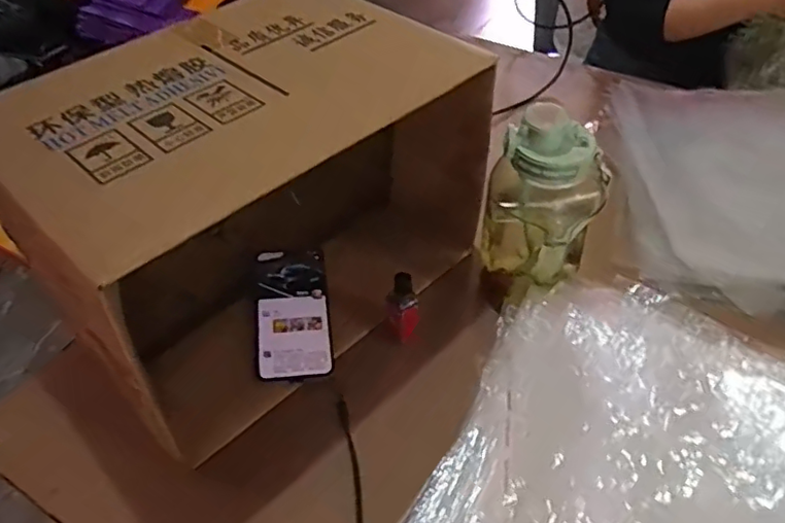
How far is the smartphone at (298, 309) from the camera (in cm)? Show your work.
Opposite edges: (291, 253), (294, 381)
Real span across the view ≈ 13.5 cm
Span in pixels = √((294 − 291)² + (381 − 253)²) = 128 px
Focal length ≈ 610 px
Distance from the camera = focal length × real span / span in pixels = 610 × 13.5 / 128 = 64.3 cm
